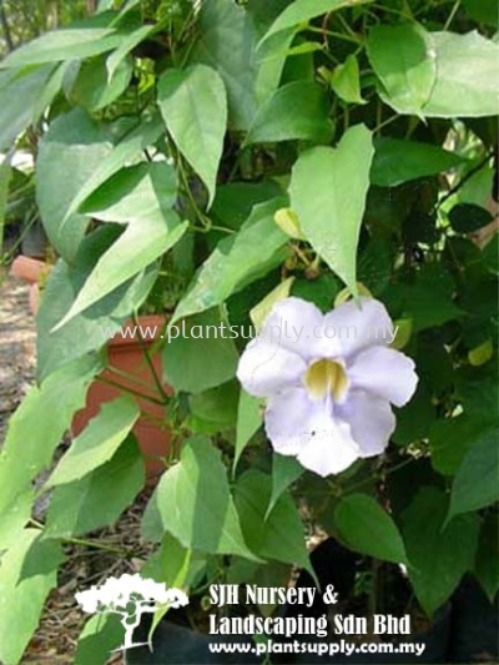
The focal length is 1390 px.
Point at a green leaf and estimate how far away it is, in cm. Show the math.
Location: (331, 199)
Edge pixels: (351, 127), (352, 292)
Size in pixels = √((352 - 351)² + (292 - 127)²) = 165 px
Real size ≈ 6.9 cm
Distance = focal length · real size / size in pixels = 1390 · 6.9 / 165 = 58.1 cm
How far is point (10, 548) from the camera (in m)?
0.781
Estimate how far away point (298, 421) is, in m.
0.617
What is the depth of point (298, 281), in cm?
64.4
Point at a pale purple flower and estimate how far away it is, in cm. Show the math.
Location: (327, 381)
Edge pixels: (297, 298), (356, 458)
Size in pixels = √((356 - 297)² + (458 - 298)²) = 171 px
Real size ≈ 7.5 cm
Distance = focal length · real size / size in pixels = 1390 · 7.5 / 171 = 61.0 cm
